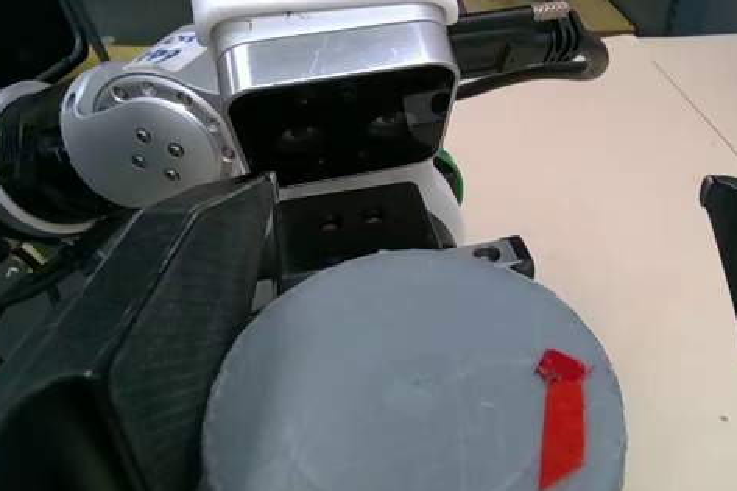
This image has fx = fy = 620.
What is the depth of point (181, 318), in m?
0.06
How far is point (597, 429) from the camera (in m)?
0.07
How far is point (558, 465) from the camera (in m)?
0.06
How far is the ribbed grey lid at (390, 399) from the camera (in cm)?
7.1
